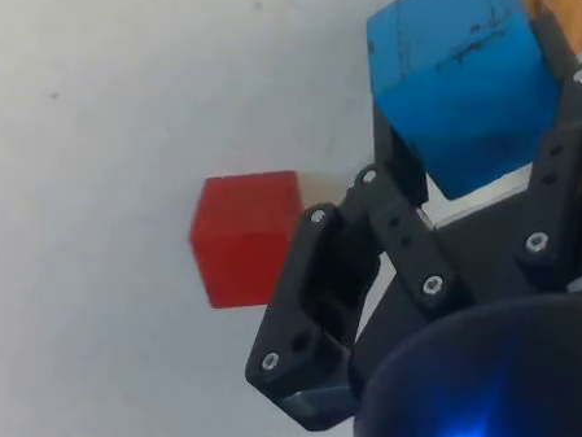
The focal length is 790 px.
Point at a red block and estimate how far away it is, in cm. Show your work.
Location: (246, 214)
Endpoints: (242, 176), (253, 304)
Size in the image = √((253 - 242)² + (304 - 176)²) = 128 px
Actual size ≈ 6.7 cm
Depth = focal length · actual size / size in the image = 790 · 6.7 / 128 = 41.4 cm
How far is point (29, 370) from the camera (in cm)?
51.0
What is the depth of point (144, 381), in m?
0.52
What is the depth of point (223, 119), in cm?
39.9
